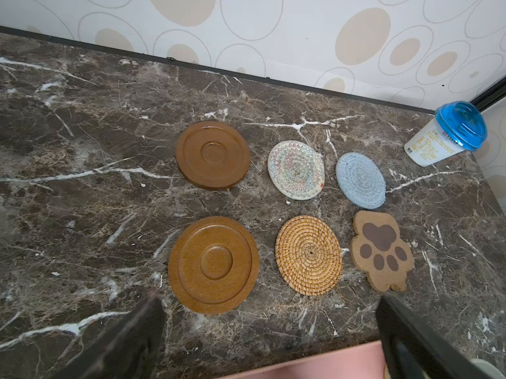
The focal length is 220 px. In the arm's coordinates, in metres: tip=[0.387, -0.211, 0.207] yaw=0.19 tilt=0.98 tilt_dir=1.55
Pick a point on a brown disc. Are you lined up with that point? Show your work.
Brown disc: at (212, 154)
Where the gripper would land, going straight down: (221, 311)
Gap right in the image ≈ -0.033 m
Gap up in the image ≈ 0.199 m
Image right, in the arm's axes = (cos(yaw), sin(yaw)) = (cos(0.19), sin(0.19)) = (0.982, 0.189)
Image up, in the arm's axes = (-sin(yaw), cos(yaw)) = (-0.189, 0.982)
Move = gap right × image right + gap up × image up = -0.033 × (0.982, 0.189) + 0.199 × (-0.189, 0.982) = (-0.070, 0.189) m
Target = tip + move = (0.387, -0.211) + (-0.070, 0.189) = (0.317, -0.022) m
Distance to move = √((-0.070)² + 0.189²) = 0.202 m
Lined up (within 0.02 m)? 0.202 ≥ 0.02, so no
